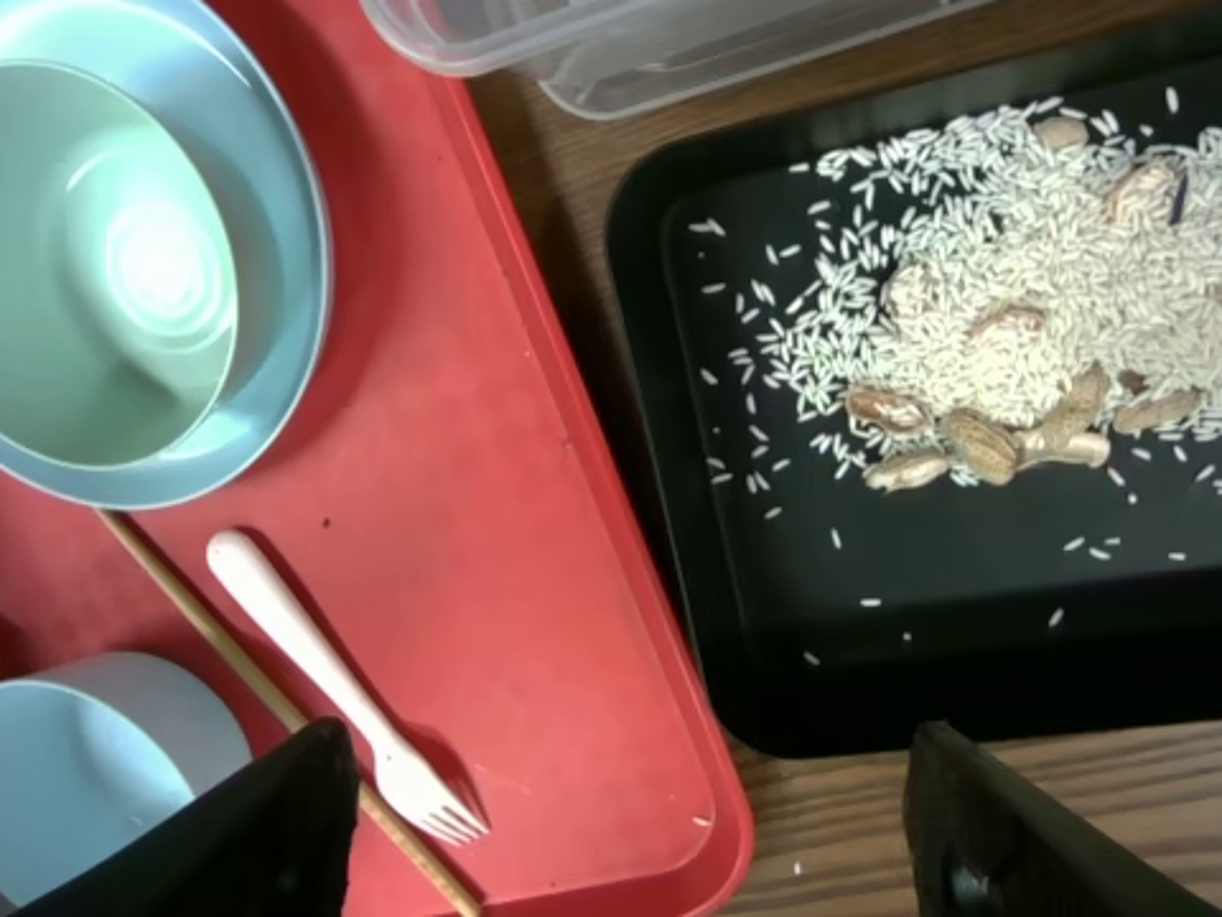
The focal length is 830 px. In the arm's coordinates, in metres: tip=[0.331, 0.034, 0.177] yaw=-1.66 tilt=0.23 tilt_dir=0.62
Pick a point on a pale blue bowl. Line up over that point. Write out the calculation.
Pale blue bowl: pixel (159, 47)
Where the gripper would land: (718, 424)
Error right in the image ≈ -0.178 m
Error up in the image ≈ 0.117 m
Image right, in the arm's axes = (cos(yaw), sin(yaw)) = (cos(-1.66), sin(-1.66)) = (-0.089, -0.996)
Image up, in the arm's axes = (-sin(yaw), cos(yaw)) = (0.996, -0.089)
Move = error right × image right + error up × image up = -0.178 × (-0.089, -0.996) + 0.117 × (0.996, -0.089) = (0.132, 0.167) m
Goal = tip + move = (0.331, 0.034) + (0.132, 0.167) = (0.463, 0.201) m
Distance to move = √(0.132² + 0.167²) = 0.213 m
Lined up before moving (within 0.02 m)? 0.213 ≥ 0.02, so no
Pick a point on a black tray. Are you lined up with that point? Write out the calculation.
Black tray: pixel (1177, 648)
Where the gripper would land: (718, 424)
Error right in the image ≈ 0.148 m
Error up in the image ≈ -0.066 m
Image right, in the arm's axes = (cos(yaw), sin(yaw)) = (cos(-1.66), sin(-1.66)) = (-0.089, -0.996)
Image up, in the arm's axes = (-sin(yaw), cos(yaw)) = (0.996, -0.089)
Move = error right × image right + error up × image up = 0.148 × (-0.089, -0.996) + (-0.066) × (0.996, -0.089) = (-0.079, -0.142) m
Goal = tip + move = (0.331, 0.034) + (-0.079, -0.142) = (0.252, -0.108) m
Distance to move = √((-0.079)² + (-0.142)²) = 0.162 m
Lined up (within 0.02 m)? 0.162 ≥ 0.02, so no
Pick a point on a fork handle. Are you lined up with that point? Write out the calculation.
Fork handle: pixel (238, 561)
Where the gripper would land: (718, 424)
Error right in the image ≈ -0.178 m
Error up in the image ≈ -0.059 m
Image right, in the arm's axes = (cos(yaw), sin(yaw)) = (cos(-1.66), sin(-1.66)) = (-0.089, -0.996)
Image up, in the arm's axes = (-sin(yaw), cos(yaw)) = (0.996, -0.089)
Move = error right × image right + error up × image up = -0.178 × (-0.089, -0.996) + (-0.059) × (0.996, -0.089) = (-0.043, 0.183) m
Goal = tip + move = (0.331, 0.034) + (-0.043, 0.183) = (0.288, 0.217) m
Distance to move = √((-0.043)² + 0.183²) = 0.188 m
Lined up (within 0.02 m)? 0.188 ≥ 0.02, so no
